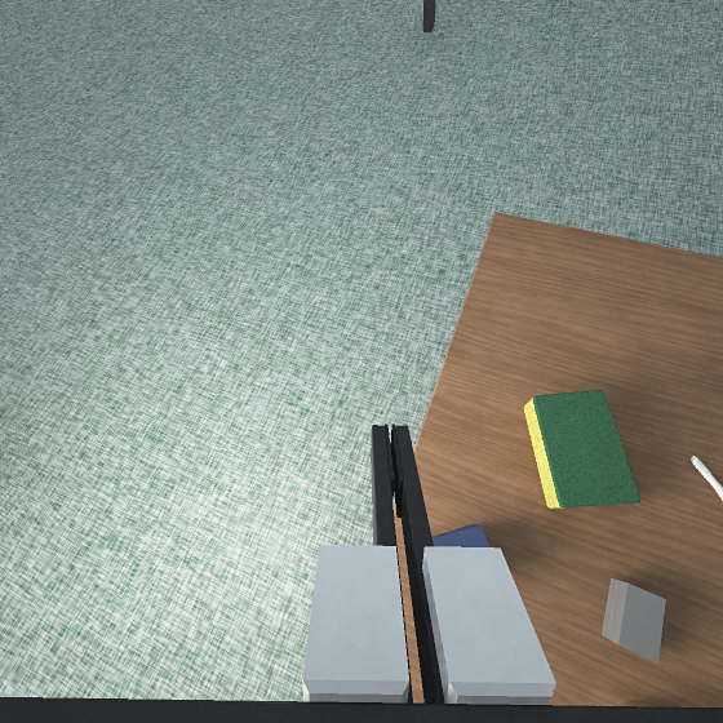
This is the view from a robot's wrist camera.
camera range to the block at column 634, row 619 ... 11.8 in
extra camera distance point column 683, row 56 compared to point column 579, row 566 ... 57.6 in
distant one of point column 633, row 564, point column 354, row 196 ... point column 354, row 196
